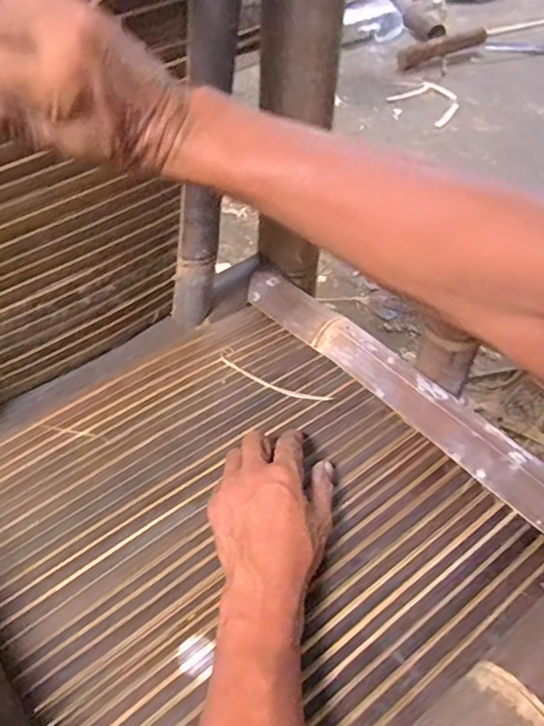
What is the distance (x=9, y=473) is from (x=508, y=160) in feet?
4.787

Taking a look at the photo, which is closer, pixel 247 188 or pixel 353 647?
pixel 247 188

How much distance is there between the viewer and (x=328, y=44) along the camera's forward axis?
519 mm

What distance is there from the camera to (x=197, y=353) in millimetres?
610

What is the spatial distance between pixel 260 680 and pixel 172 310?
391 millimetres

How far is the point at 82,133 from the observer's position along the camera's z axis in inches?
12.35

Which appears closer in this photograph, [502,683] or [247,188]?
[247,188]

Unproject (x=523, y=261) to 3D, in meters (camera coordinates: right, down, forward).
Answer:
(0.117, -0.047, 0.284)

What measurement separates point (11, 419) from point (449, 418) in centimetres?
41.6

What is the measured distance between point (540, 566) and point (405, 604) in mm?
113

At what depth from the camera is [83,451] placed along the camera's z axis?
0.508 metres

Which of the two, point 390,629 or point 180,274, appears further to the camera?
point 180,274

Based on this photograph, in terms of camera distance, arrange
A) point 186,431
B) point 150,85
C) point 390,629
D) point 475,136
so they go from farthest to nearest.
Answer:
point 475,136 > point 186,431 > point 390,629 > point 150,85

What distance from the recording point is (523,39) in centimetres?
191.3

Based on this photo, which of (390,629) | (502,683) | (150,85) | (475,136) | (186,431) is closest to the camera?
(150,85)

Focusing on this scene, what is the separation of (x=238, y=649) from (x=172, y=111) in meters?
0.331

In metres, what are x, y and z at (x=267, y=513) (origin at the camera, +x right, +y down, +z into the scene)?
(-0.005, 0.112, 0.419)

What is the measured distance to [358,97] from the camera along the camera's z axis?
5.701 feet

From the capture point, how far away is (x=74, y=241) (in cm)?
48.6

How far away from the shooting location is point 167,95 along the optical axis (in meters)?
0.335

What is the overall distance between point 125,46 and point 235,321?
13.70 inches

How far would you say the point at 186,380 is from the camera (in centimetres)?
58.5

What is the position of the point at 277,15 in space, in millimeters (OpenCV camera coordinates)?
(2, -299, 512)
